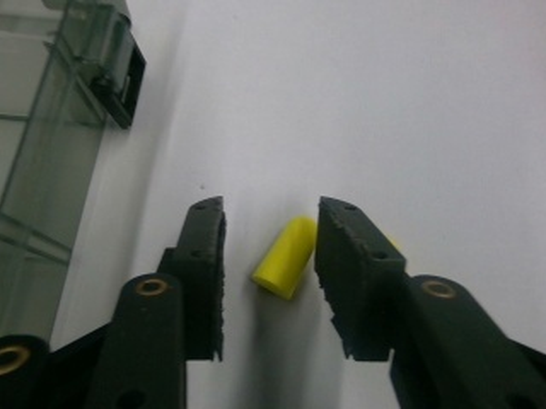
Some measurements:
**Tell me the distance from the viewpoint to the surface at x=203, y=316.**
74 mm.

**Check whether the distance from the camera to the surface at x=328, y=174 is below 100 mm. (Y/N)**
N.

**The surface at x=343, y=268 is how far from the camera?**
81 mm.

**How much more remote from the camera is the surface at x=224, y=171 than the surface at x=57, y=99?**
38 mm.

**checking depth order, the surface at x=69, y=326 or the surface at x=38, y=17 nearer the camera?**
The surface at x=69, y=326.

